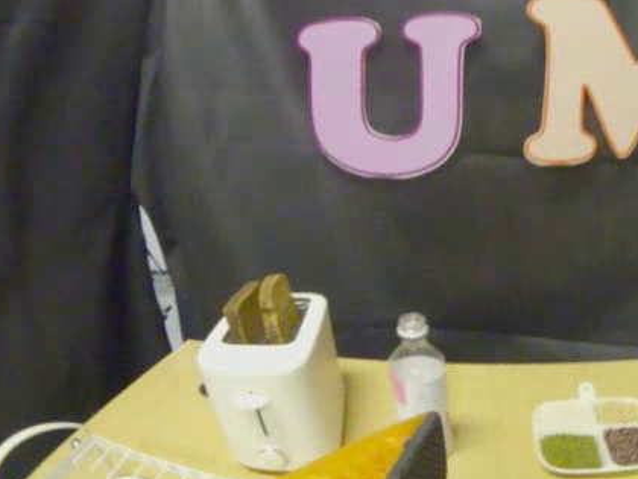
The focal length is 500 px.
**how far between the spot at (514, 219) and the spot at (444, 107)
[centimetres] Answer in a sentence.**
The spot at (514, 219) and the spot at (444, 107) are 24.8 centimetres apart.

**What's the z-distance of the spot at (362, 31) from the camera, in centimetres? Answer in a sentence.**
Seen from the camera, the spot at (362, 31) lies at a depth of 79.5 centimetres.

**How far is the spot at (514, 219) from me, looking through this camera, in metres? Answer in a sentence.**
Measured from the camera, the spot at (514, 219) is 0.785 metres away.

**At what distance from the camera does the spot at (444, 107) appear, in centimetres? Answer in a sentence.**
The camera sees the spot at (444, 107) at a depth of 77.4 centimetres.

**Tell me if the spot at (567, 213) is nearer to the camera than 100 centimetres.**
yes

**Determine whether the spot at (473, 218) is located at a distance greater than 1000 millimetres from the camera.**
no

